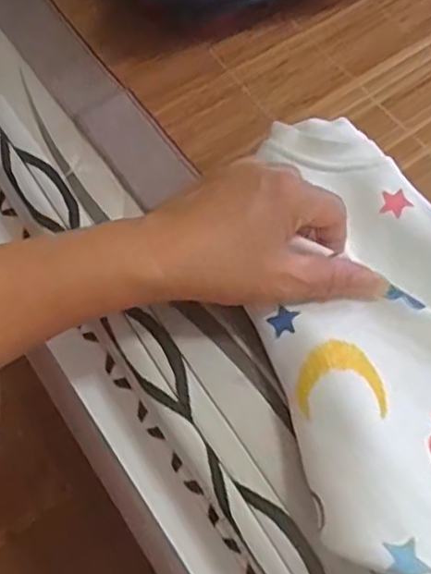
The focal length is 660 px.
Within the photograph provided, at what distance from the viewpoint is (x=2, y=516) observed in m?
0.741

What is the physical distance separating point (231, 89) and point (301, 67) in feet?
0.185

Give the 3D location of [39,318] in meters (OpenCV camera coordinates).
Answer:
(-0.088, 0.015, 0.324)

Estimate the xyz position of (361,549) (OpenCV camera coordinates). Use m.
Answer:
(0.061, 0.114, 0.337)

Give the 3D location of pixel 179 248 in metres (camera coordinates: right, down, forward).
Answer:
(-0.020, -0.021, 0.344)

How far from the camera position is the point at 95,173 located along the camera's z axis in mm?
426

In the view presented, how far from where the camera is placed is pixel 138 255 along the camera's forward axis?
0.336 m

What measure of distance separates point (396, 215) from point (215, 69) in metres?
0.159

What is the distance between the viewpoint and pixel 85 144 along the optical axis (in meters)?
0.434

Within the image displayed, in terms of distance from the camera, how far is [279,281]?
36.3 cm

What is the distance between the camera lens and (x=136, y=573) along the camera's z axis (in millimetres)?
760

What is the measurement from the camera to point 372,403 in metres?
0.363

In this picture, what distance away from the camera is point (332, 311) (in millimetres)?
384

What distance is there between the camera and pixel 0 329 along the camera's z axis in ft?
1.044

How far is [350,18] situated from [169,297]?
0.296 metres
